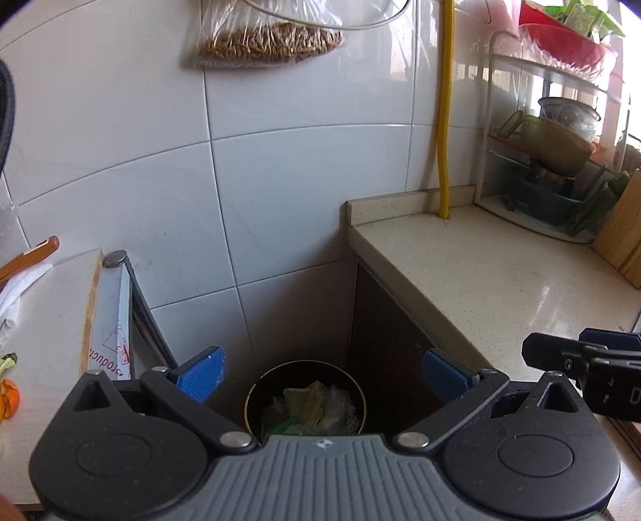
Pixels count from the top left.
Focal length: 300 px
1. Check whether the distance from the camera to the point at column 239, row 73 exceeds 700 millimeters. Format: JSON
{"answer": false}
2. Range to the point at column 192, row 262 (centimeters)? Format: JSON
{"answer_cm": 44.0}
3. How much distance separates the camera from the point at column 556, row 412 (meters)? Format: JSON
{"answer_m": 0.053}
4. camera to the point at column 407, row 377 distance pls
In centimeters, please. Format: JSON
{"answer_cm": 47.2}
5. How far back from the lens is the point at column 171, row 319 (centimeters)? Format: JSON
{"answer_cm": 47.2}
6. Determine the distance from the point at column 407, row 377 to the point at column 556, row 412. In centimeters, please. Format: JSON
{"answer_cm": 45.6}
